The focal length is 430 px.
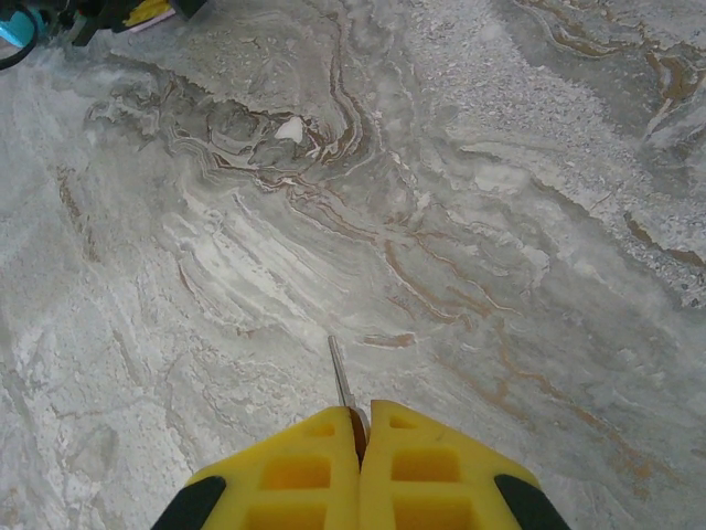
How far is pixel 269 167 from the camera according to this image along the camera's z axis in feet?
0.870

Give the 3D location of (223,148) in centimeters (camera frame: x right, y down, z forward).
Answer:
(-8.8, -7.8, 28.8)

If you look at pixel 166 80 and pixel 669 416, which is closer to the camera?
pixel 669 416

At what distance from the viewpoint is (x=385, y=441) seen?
7.4 cm

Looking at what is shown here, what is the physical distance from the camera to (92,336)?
27.6 cm

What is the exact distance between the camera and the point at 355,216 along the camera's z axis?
0.229 metres

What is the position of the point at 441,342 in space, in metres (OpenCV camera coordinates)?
(0.038, 0.034, 0.189)

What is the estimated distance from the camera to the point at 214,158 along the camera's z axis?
0.945ft

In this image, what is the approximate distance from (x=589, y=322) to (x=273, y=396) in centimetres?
14.6

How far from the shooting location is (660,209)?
6.81 inches

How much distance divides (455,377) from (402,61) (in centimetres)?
18.3

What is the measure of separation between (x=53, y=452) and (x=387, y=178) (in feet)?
0.833

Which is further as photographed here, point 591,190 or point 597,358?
point 591,190

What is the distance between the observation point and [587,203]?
0.185m

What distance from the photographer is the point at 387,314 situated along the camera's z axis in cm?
20.3

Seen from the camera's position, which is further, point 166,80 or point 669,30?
point 166,80

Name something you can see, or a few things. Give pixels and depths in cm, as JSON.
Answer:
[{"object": "key", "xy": [340, 378], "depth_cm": 19.7}]

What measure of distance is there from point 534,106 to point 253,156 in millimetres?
166
